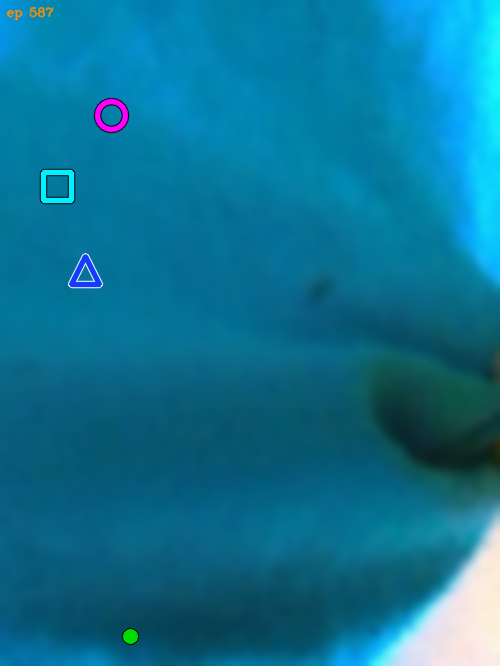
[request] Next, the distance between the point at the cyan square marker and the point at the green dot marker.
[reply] 1.8 inches
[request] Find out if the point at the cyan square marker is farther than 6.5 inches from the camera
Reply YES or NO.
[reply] NO
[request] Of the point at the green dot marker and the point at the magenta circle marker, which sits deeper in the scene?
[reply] the point at the magenta circle marker
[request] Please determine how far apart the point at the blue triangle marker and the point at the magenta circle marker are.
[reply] 0.7 inches
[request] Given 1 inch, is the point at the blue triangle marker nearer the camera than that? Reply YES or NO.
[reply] NO
